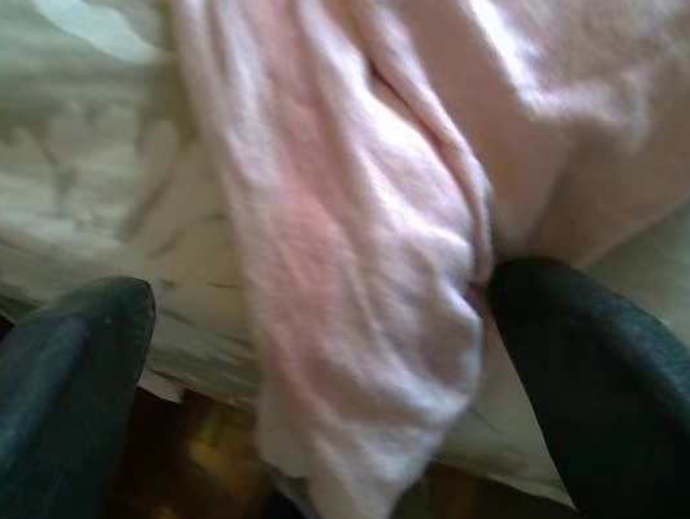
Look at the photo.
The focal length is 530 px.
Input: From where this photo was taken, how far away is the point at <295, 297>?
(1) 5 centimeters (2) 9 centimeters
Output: 2
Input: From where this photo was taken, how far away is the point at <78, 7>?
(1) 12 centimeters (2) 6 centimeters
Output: 1
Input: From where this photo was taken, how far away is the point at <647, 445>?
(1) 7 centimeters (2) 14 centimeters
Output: 1
